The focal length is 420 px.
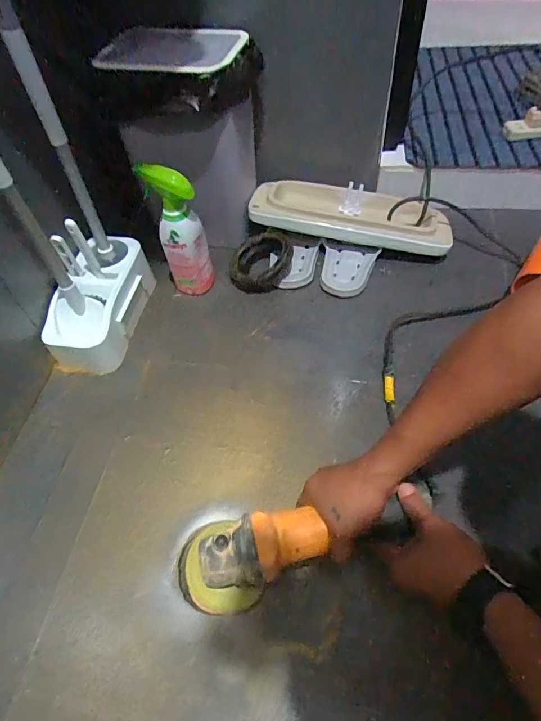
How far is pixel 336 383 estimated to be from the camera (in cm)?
65.9

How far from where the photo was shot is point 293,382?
0.664 m

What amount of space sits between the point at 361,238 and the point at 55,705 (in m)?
0.771

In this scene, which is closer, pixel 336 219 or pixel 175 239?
pixel 175 239

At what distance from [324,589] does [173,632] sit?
17.7 cm

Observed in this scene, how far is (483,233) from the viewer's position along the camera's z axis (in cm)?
77.3

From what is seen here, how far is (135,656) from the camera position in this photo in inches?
18.44

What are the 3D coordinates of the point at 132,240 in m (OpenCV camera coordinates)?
(-0.237, -0.205, 0.730)

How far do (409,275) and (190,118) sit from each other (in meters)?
0.448

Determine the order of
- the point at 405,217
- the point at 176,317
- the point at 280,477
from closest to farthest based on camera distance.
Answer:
the point at 280,477, the point at 176,317, the point at 405,217

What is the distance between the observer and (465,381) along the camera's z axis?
0.380 metres

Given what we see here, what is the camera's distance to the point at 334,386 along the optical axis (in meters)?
0.656

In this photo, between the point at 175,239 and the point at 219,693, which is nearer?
the point at 219,693

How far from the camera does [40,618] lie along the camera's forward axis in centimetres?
49.1

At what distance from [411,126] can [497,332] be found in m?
0.646

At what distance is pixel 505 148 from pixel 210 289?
0.620 metres

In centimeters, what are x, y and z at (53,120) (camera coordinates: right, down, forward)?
(-28.0, -31.0, 54.8)

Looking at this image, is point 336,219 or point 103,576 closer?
point 103,576

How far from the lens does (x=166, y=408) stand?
0.646 metres

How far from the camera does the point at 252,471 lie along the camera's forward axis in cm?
58.7

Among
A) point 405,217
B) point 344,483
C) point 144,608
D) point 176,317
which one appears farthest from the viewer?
point 405,217

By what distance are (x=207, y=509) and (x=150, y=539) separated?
0.078 metres

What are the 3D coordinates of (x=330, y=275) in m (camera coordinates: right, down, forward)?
(0.110, -0.156, 0.775)
